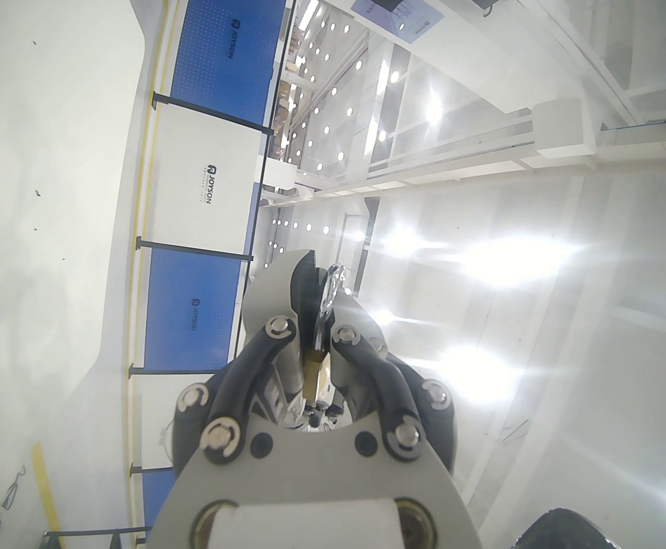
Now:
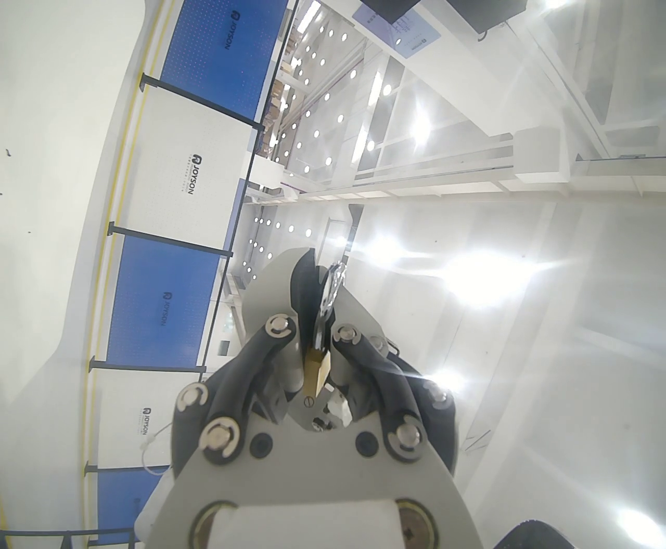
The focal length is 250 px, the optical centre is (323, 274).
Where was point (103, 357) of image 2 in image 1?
[141, 364]
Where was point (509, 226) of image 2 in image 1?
[535, 205]
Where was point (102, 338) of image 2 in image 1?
[138, 346]
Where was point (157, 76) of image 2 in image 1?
[167, 93]
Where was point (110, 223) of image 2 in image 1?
[137, 238]
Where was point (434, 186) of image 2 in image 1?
[452, 171]
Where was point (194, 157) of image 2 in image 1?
[209, 167]
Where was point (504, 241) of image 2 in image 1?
[531, 221]
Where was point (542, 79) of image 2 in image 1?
[556, 49]
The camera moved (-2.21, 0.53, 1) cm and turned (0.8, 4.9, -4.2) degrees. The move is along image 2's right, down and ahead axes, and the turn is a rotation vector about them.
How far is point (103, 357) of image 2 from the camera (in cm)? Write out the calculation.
In image 1: (141, 364)
Lens distortion: too large to triangulate
Estimated depth ≈ 258.8 cm
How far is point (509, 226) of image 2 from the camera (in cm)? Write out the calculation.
In image 1: (535, 205)
Lens distortion: too large to triangulate
Estimated depth ≈ 366.1 cm
